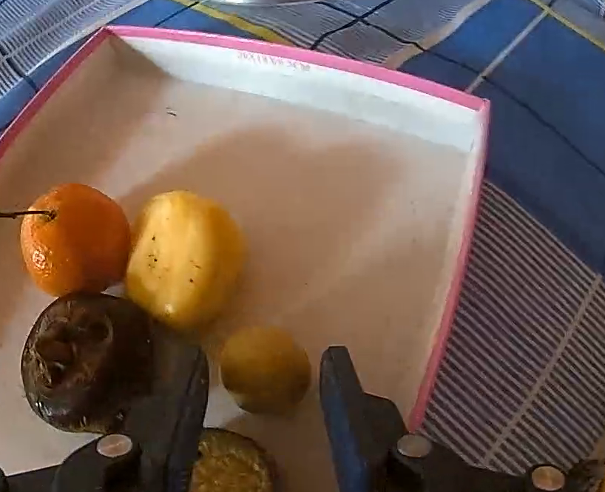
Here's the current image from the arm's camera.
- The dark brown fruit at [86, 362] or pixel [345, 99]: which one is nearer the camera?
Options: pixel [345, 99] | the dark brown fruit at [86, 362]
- the dark brown fruit at [86, 362]
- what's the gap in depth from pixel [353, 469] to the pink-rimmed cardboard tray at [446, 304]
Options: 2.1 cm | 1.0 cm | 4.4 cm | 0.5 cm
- 4.4 cm
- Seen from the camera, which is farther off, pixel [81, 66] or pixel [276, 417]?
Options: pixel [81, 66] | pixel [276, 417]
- pixel [81, 66]
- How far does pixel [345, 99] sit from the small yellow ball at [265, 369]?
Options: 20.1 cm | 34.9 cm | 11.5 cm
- 11.5 cm
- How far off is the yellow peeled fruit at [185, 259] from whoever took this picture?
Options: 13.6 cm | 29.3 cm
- 13.6 cm
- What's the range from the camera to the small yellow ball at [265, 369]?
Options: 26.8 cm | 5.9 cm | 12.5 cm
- 12.5 cm
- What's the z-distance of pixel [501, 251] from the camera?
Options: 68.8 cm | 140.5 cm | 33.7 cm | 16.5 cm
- 16.5 cm
